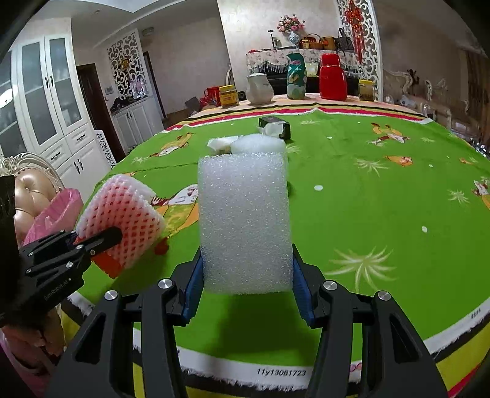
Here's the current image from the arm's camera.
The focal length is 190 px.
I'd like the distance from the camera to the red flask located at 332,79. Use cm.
Roughly 65 cm.
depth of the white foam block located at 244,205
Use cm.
Roughly 10 cm.
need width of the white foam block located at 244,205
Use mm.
Roughly 50 mm.
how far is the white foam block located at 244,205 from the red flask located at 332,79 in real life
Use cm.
Roughly 87 cm.
